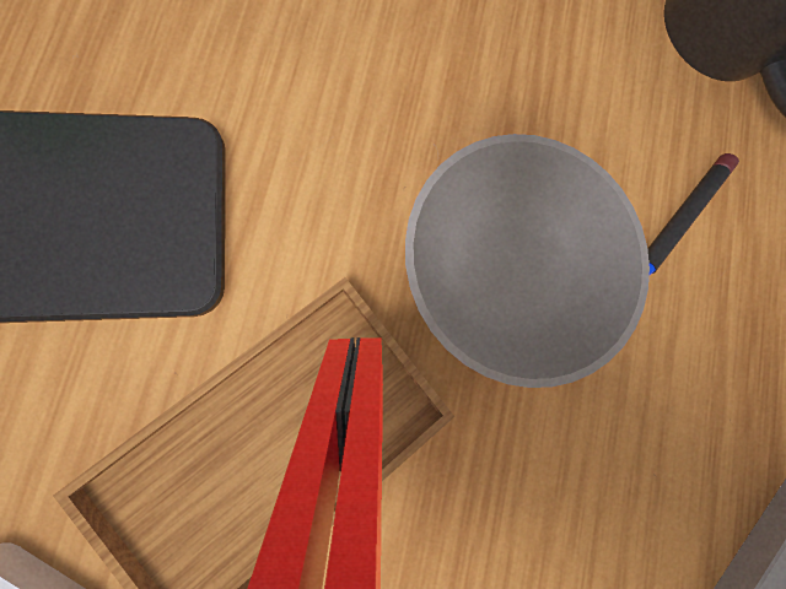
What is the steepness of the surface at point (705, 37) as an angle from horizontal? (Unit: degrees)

about 80°

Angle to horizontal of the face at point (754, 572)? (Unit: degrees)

about 90°

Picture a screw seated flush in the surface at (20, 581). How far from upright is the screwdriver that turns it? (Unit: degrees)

about 89°

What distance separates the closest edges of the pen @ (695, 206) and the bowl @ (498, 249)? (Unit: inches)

about 0.7 inches

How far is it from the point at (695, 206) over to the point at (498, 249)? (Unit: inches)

about 3.7 inches

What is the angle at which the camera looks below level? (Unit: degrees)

about 79°

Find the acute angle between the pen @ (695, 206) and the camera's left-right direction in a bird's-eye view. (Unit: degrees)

about 48°

